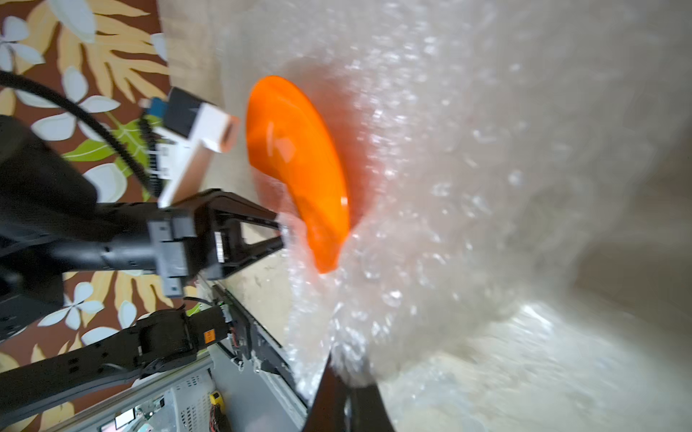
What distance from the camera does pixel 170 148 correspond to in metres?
0.20

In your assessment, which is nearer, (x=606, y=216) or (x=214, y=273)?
(x=606, y=216)

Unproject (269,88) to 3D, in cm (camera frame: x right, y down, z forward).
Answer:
(-6.3, -9.8, 19.8)

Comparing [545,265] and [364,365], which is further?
[545,265]

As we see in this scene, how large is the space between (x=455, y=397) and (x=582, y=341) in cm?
7.7

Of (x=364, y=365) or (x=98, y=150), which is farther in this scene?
(x=98, y=150)

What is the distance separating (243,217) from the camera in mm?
220

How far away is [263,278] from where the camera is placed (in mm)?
339

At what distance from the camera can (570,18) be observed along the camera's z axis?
84mm

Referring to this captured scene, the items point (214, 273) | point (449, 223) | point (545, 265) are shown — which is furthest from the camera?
point (214, 273)

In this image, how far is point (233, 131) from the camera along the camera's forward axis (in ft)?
0.68

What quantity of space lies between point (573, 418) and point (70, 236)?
1.066 feet

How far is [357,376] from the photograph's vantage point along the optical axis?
0.07 m

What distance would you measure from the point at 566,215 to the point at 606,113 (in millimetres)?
34

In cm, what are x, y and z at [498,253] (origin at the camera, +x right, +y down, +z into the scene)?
(7.0, 1.6, 11.3)

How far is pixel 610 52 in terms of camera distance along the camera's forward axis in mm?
79

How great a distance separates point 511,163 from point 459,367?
107 millimetres

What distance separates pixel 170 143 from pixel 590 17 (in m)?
0.26

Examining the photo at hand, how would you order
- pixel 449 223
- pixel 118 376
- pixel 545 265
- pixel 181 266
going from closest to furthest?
pixel 545 265 < pixel 449 223 < pixel 181 266 < pixel 118 376

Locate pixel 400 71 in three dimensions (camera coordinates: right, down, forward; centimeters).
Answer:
(3.0, -7.3, 13.1)

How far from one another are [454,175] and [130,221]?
252 millimetres

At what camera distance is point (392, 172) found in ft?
0.47

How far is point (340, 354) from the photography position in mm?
82
